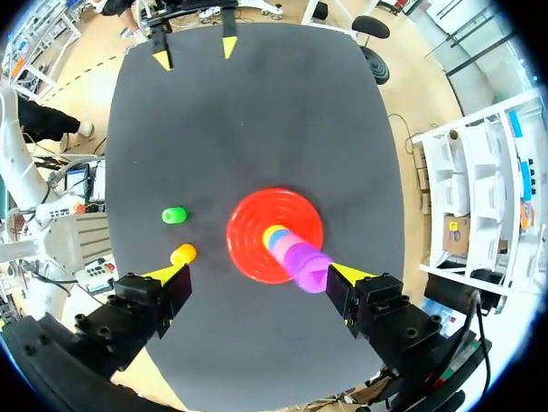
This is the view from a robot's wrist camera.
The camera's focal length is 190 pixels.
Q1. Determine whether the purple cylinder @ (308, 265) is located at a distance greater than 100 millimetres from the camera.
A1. yes

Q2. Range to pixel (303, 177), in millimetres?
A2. 346

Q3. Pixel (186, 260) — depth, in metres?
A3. 0.270

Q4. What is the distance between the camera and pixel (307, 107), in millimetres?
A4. 347

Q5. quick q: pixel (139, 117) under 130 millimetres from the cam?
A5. no

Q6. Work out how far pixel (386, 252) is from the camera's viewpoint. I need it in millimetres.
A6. 372

